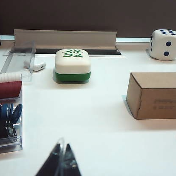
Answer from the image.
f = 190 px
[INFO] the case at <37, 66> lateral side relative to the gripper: left
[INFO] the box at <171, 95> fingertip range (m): 0.302
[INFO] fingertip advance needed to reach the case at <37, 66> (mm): 398
